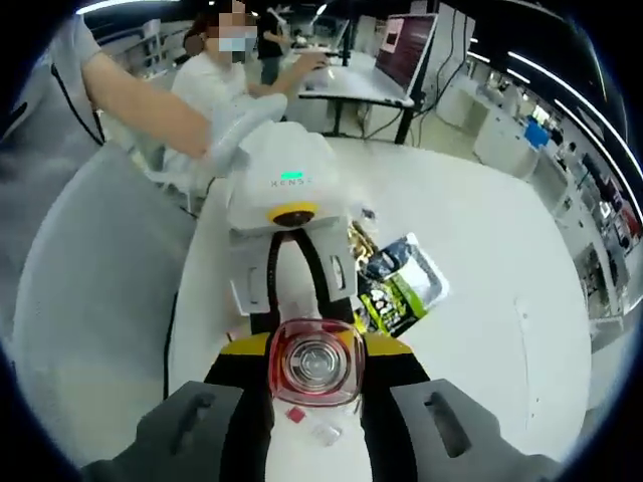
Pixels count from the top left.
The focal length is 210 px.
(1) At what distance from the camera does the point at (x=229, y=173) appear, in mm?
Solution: Roughly 107 millimetres.
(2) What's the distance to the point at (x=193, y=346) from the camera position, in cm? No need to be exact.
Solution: Somewhere near 21 centimetres.
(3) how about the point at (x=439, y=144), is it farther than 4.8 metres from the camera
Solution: No
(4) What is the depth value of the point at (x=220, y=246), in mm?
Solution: Around 292 millimetres.
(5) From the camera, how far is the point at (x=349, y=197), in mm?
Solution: Around 367 millimetres.
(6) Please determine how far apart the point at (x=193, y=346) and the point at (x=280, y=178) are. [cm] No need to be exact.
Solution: Best guess: 24 centimetres.
